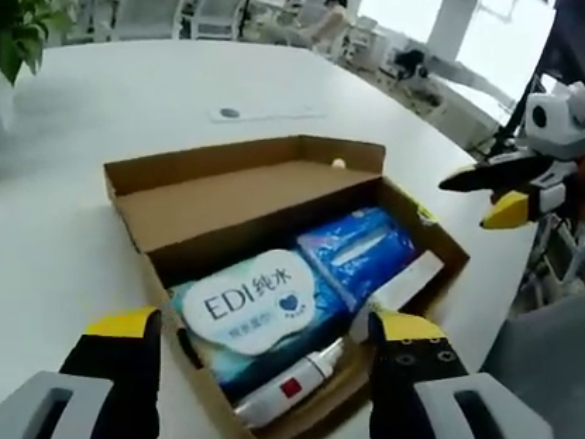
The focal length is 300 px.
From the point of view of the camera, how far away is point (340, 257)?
0.292 metres

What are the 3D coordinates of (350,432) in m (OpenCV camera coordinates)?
(0.058, 0.194, 0.218)

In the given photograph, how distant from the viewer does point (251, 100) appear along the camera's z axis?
616mm

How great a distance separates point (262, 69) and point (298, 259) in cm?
72.8

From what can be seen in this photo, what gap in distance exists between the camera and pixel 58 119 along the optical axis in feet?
1.256

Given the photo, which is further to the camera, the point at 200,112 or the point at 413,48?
the point at 413,48

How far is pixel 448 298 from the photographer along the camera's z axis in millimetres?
371

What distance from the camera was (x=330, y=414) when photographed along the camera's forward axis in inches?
8.97

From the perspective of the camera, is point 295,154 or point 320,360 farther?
point 295,154

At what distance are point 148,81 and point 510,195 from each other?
68.7 cm

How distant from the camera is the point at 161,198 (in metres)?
0.293

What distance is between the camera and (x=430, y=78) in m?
2.222

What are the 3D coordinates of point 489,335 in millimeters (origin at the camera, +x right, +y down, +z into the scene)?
(287, 172, 339)

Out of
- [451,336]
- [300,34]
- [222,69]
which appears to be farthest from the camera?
[300,34]

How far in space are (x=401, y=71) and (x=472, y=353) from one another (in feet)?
16.497

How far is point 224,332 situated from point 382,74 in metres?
5.379

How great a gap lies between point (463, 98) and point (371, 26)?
9.991 feet

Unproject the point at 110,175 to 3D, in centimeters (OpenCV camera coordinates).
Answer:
(-19.8, -4.5, 28.2)

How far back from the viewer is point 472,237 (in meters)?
0.496

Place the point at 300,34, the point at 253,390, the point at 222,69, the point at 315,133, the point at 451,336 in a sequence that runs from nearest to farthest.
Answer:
the point at 253,390, the point at 451,336, the point at 315,133, the point at 222,69, the point at 300,34

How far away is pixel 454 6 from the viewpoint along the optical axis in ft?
12.024

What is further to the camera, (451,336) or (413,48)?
(413,48)

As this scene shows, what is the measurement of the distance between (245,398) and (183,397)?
0.054 meters
